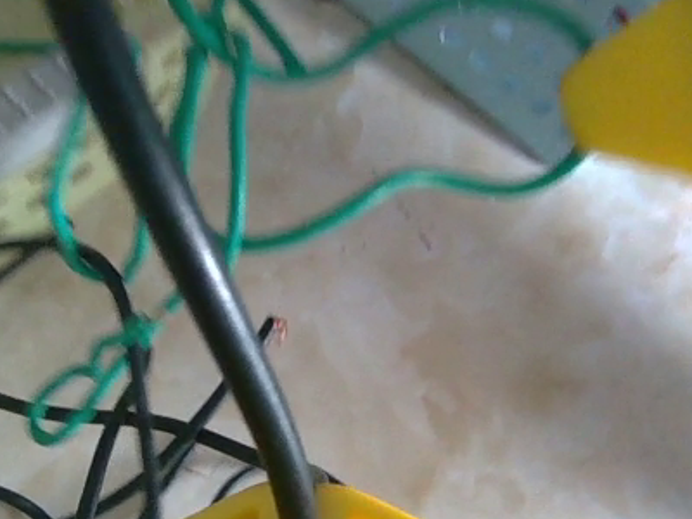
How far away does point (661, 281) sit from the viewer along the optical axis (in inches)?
11.37

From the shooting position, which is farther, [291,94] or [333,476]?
[291,94]

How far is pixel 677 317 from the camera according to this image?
28.2 centimetres

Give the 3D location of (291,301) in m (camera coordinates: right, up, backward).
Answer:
(-0.018, -0.014, -0.223)

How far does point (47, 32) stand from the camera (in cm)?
23.4

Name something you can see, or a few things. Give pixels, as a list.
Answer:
- black cable [146, 179]

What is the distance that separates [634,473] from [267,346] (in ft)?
0.442

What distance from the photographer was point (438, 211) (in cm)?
26.4

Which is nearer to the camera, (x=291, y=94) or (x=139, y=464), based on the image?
(x=139, y=464)

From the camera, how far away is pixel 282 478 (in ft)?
0.202

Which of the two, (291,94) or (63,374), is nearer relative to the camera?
(63,374)

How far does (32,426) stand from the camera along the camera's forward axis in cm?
17.3

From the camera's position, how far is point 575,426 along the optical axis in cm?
23.9

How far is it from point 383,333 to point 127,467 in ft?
0.304

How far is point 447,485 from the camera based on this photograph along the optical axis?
211 mm

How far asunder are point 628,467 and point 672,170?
0.521 ft

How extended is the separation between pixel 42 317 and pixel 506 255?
0.167 m

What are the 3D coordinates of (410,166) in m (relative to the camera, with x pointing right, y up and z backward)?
(0.025, 0.036, -0.270)
